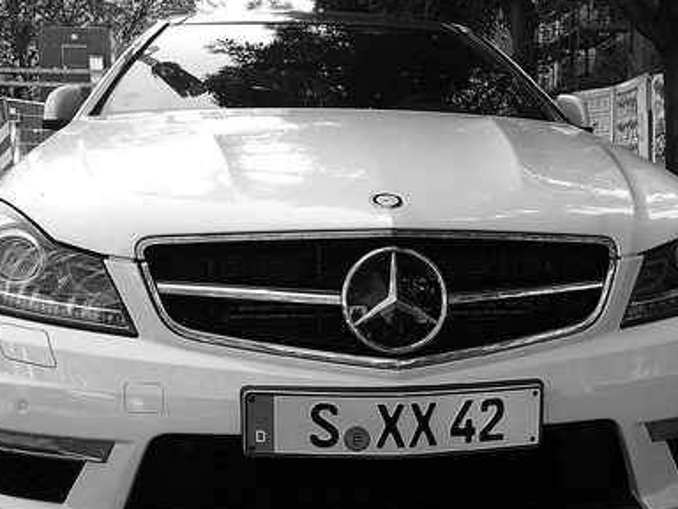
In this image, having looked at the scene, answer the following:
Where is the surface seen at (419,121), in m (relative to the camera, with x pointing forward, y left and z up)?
(3.29, -0.26, 0.42)

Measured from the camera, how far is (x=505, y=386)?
2.19m

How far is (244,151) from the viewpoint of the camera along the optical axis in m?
2.78

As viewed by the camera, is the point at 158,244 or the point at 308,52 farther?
the point at 308,52

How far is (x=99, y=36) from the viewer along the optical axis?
89.5 ft

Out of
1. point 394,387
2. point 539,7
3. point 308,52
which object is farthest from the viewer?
point 539,7

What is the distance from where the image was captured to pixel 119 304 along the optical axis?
7.44 ft

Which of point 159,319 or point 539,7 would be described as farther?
point 539,7

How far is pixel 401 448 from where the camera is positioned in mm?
2157

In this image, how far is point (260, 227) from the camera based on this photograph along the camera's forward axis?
2268 mm

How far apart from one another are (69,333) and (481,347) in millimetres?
887

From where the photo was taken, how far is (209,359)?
7.20ft

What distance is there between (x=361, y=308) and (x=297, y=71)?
174 cm

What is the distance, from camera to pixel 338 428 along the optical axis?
2.16 metres

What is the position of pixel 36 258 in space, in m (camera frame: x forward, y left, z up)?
(2.37, 0.68, -0.01)

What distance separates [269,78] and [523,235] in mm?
1659

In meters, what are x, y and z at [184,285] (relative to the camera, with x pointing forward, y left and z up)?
(2.26, 0.33, -0.07)

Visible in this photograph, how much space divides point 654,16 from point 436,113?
6434 millimetres

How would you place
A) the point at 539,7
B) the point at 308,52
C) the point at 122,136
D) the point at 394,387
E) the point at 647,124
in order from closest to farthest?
the point at 394,387 < the point at 122,136 < the point at 308,52 < the point at 539,7 < the point at 647,124

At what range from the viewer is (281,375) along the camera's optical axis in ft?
7.12

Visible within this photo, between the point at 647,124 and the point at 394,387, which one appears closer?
the point at 394,387

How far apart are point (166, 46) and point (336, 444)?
230 centimetres

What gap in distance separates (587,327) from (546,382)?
0.18 m
